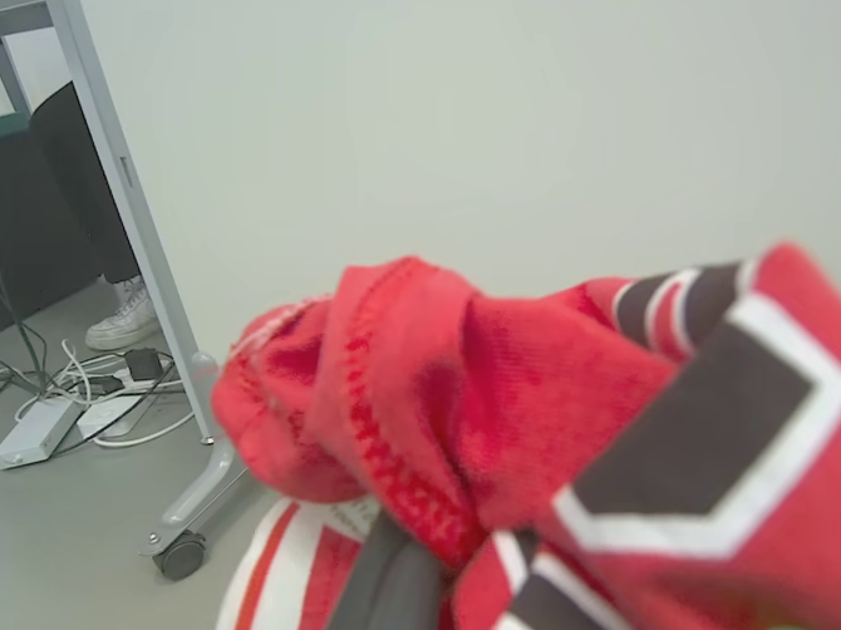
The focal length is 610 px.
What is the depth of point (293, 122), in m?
0.611
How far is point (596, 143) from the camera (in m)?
0.534
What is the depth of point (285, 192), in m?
0.656
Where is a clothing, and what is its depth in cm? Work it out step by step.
Position in the image: (60, 132)
Edge pixels: (48, 97), (114, 281)
Size in pixels = √((114 - 48)² + (281 - 97)²) = 195 px
Physical size ≈ 38.2 cm
Depth = focal length · physical size / size in pixels = 610 · 38.2 / 195 = 119.5 cm
